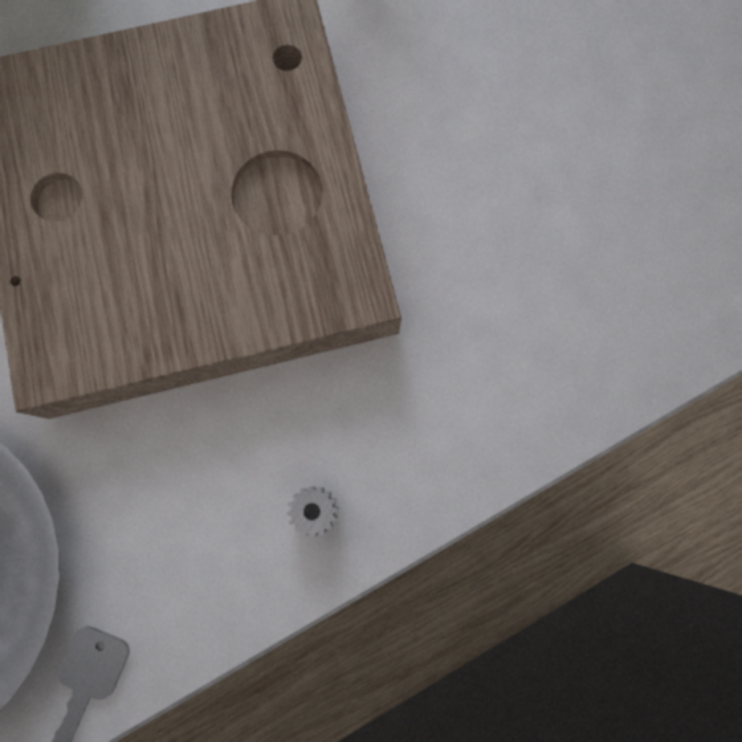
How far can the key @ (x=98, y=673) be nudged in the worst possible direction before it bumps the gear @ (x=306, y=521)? 3.4 inches.
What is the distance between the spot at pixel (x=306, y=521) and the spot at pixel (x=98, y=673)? 4.3 inches.
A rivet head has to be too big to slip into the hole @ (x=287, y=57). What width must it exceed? 0.5 inches.
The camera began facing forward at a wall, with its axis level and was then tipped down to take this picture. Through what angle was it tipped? 80 deg.
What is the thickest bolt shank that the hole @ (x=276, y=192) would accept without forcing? 1.6 inches.
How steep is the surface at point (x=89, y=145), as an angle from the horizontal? 0 deg.
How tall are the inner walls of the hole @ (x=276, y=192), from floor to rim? 0.2 inches.
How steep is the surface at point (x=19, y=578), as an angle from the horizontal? 21 deg.
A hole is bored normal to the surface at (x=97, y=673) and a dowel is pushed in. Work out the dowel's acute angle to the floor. 90 deg.
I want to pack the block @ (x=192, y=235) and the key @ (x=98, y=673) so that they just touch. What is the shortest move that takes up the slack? 3.6 inches.
